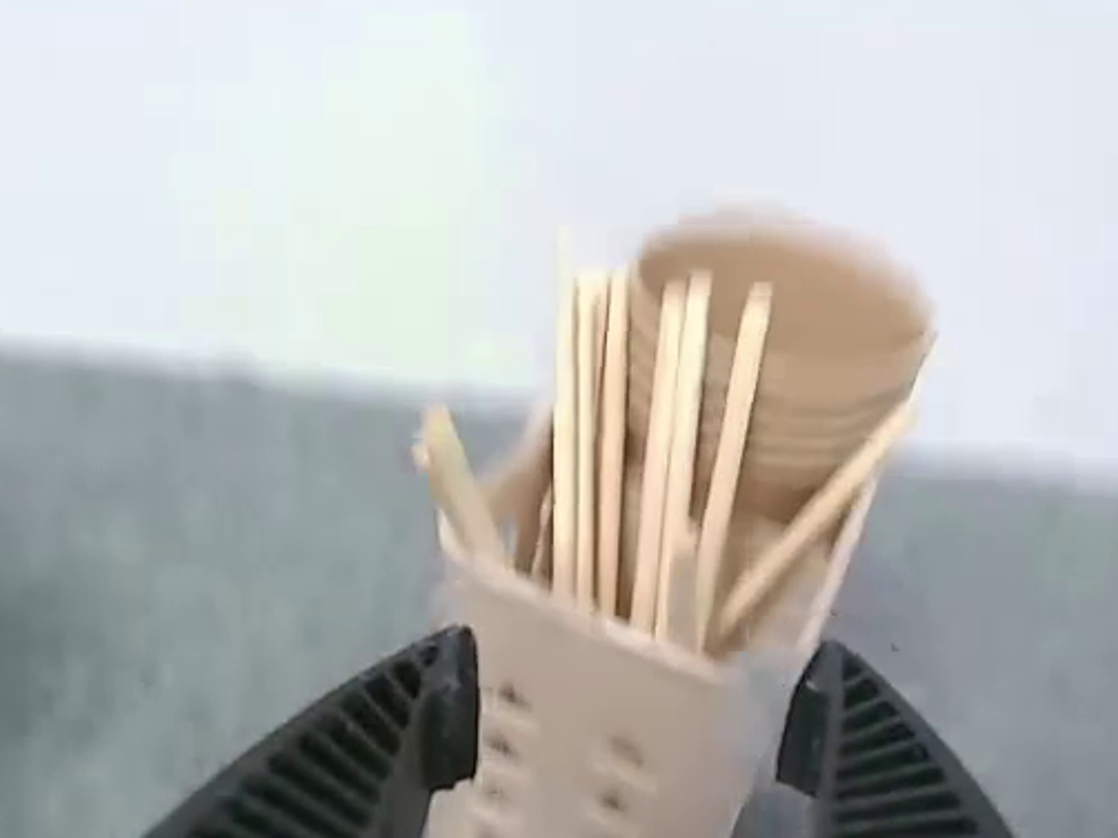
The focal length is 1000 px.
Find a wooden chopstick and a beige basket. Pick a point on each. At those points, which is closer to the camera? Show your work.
Wooden chopstick: at (814, 519), depth: about 23.2 cm
Beige basket: at (627, 745), depth: about 19.5 cm
Comparison: 19.5 < 23.2
Closer: beige basket
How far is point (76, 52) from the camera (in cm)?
43.2
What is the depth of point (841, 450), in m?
0.231
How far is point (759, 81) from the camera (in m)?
0.435
